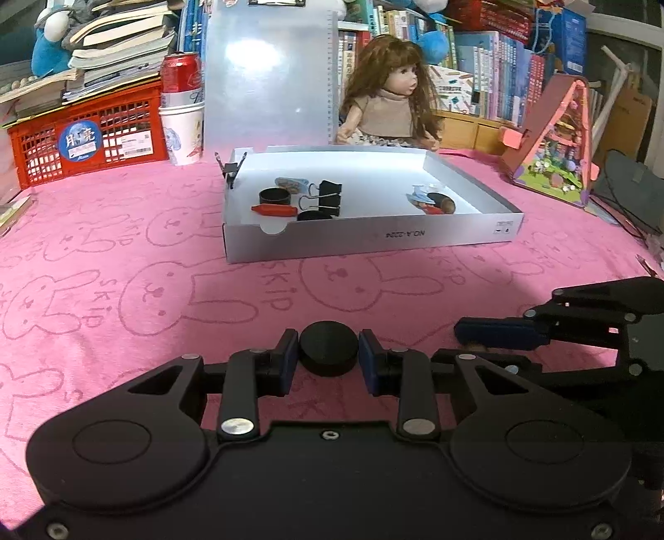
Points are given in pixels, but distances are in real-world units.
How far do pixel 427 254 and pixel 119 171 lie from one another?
488mm

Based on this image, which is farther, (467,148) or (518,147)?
(467,148)

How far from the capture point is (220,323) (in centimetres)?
18.2

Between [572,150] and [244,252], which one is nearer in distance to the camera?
[244,252]

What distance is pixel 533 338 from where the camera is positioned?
142 millimetres

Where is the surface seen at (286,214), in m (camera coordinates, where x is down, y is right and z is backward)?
(-0.045, -0.041, -0.292)

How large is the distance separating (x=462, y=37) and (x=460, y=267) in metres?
0.644

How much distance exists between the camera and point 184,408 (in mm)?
66

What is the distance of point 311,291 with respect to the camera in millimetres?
214

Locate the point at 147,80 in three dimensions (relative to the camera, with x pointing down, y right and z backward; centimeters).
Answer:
(-28.8, -29.2, -36.8)

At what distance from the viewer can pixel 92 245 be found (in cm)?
23.8

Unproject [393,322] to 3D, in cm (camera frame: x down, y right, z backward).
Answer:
(3.9, 4.1, -19.6)

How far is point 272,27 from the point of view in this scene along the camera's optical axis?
0.400 metres

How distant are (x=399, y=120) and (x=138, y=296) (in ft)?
1.528

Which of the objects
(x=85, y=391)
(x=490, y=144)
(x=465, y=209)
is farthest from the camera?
(x=490, y=144)

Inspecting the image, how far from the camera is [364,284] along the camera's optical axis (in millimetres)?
224

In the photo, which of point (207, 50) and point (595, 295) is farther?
point (207, 50)

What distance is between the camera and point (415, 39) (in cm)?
51.4

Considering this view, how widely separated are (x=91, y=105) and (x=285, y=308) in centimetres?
50.8

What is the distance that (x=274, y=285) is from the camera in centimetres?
21.7

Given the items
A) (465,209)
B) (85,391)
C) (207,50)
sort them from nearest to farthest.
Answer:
(85,391)
(465,209)
(207,50)

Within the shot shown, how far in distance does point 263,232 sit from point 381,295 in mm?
95

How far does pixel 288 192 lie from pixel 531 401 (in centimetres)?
29.6
